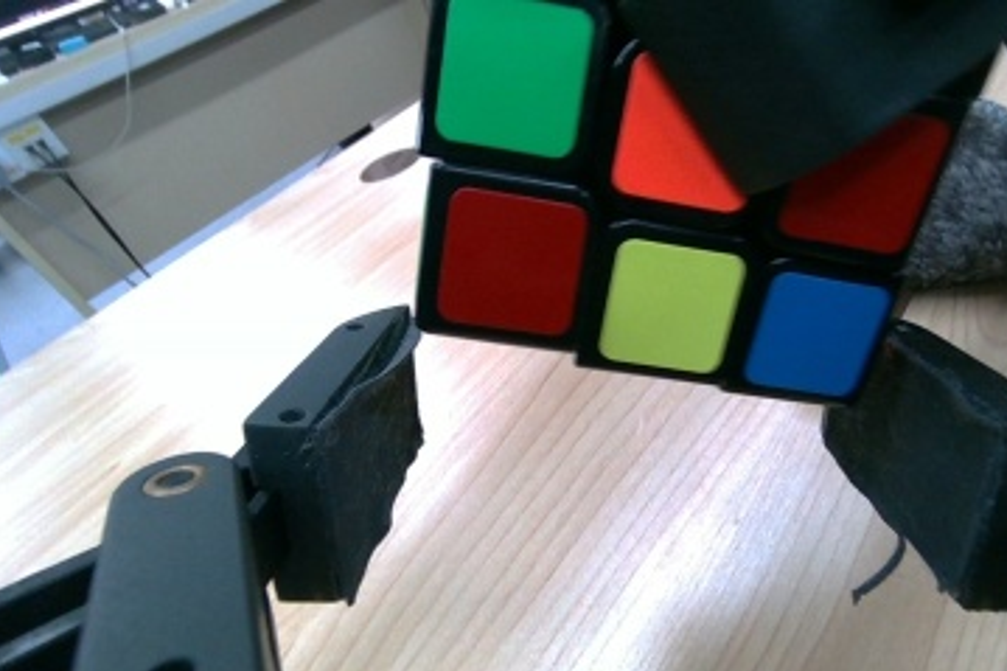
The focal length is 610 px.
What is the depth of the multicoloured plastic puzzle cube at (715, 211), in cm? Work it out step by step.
Actual span ~ 6.8 cm
Edges: (421, 144), (905, 255)
Span in pixels = sqrt((905 - 421)**2 + (255 - 144)**2) = 497 px
Distance = focal length * actual span / span in pixels = 610 * 6.8 / 497 = 8.3 cm
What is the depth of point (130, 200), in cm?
128.3
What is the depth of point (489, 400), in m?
0.228
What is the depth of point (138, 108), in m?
1.260
